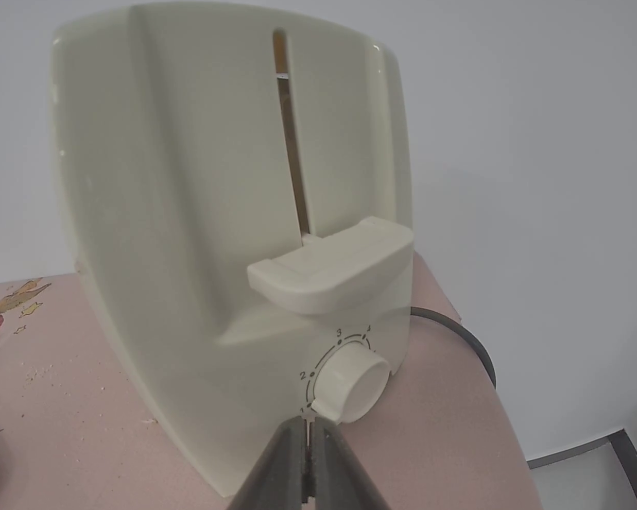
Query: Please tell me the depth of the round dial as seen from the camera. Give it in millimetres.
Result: approximately 81 mm
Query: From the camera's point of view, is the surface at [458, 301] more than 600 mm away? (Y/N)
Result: N
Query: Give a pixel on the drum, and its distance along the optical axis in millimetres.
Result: not in the image
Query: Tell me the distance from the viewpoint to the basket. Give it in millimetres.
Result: not in frame
